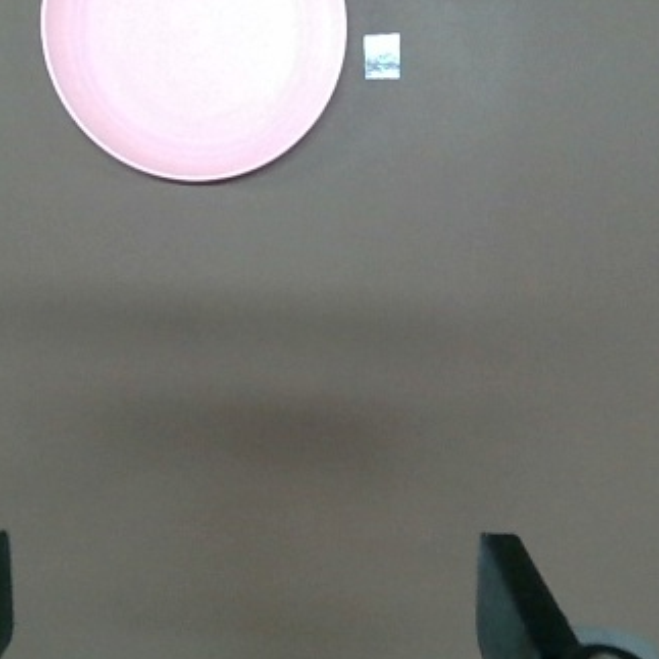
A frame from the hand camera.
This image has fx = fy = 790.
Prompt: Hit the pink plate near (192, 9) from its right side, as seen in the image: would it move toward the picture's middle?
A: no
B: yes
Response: A

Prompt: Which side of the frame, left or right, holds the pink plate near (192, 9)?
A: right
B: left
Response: B

